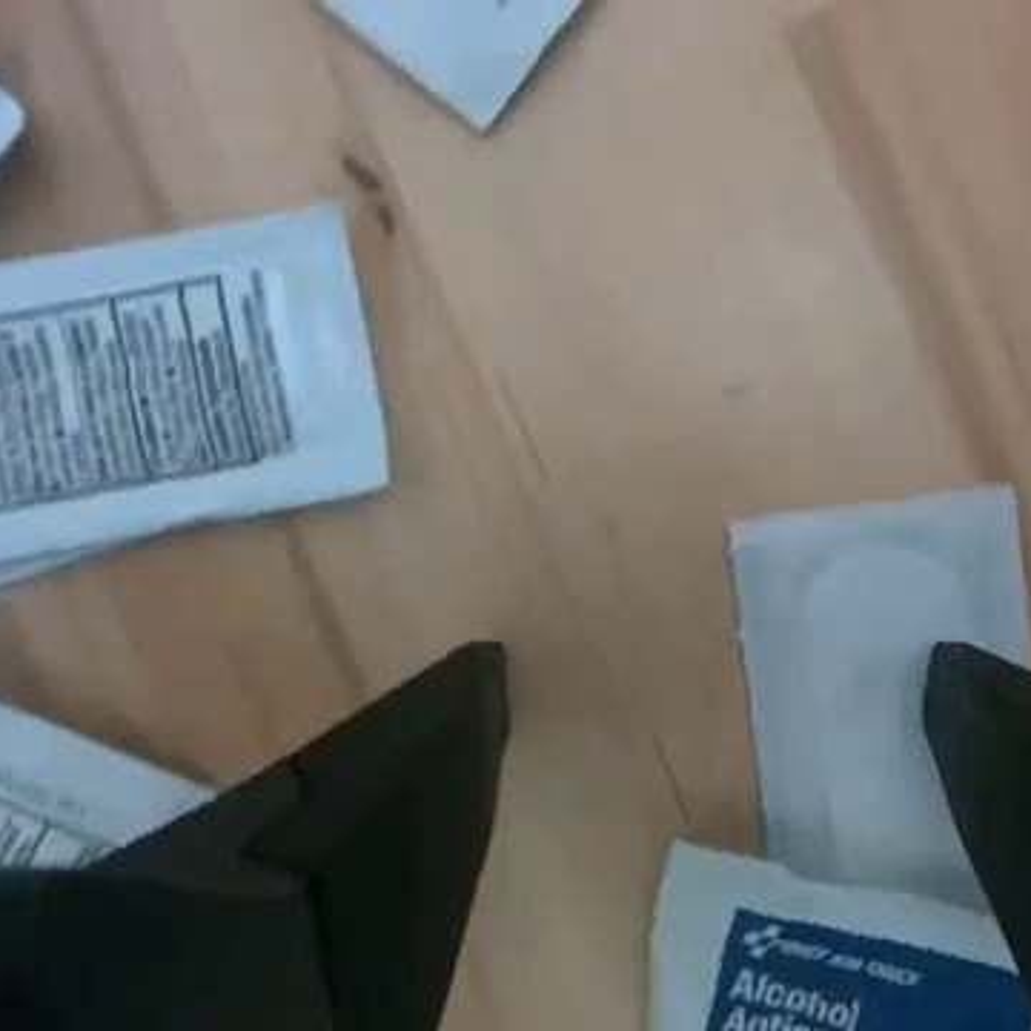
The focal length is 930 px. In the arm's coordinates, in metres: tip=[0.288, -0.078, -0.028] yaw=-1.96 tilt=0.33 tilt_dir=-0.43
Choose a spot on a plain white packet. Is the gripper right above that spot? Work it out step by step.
Plain white packet: at (87, 399)
Spot straight below the gripper: (723, 676)
Offset right in the picture ≈ -0.063 m
Offset up in the picture ≈ 0.030 m
Picture right, in the arm's axes = (cos(yaw), sin(yaw)) = (cos(-1.96), sin(-1.96)) = (-0.379, -0.925)
Picture up, in the arm's axes = (-sin(yaw), cos(yaw)) = (0.925, -0.379)
Move = offset right × picture right + offset up × picture up = -0.063 × (-0.379, -0.925) + 0.030 × (0.925, -0.379) = (0.052, 0.047) m
Target = tip + move = (0.288, -0.078) + (0.052, 0.047) = (0.340, -0.031) m
Distance to move = √(0.052² + 0.047²) = 0.070 m
Lined up (within 0.02 m)? 0.070 ≥ 0.02, so no
